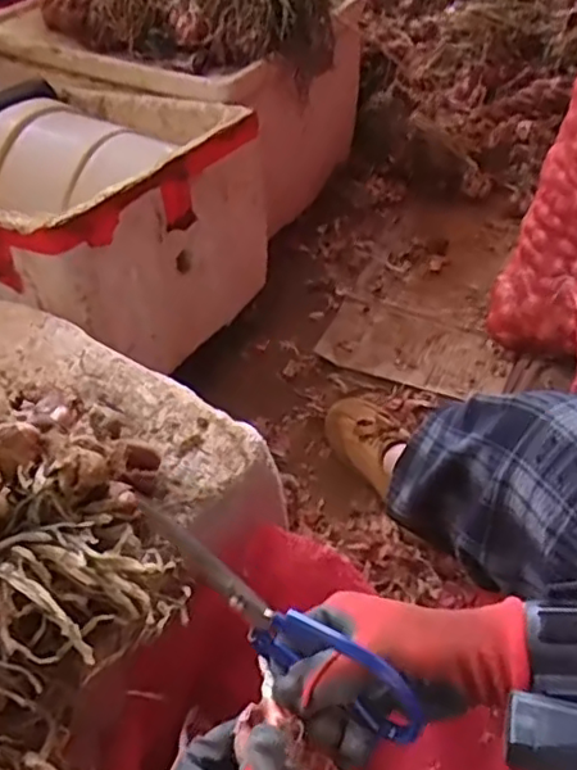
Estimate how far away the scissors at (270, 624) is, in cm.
41.4
